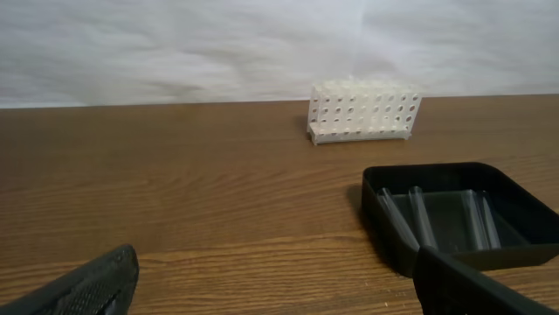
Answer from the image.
Relative to where the hand is now, is the white perforated rack at (x=360, y=109) left or right?
=> The side of the gripper that the white perforated rack at (x=360, y=109) is on is the right.
How far does the white perforated rack at (x=360, y=109) lie from the point of view of this shot? Round it.
=> Looking through the camera, the white perforated rack at (x=360, y=109) is about 46 centimetres away.
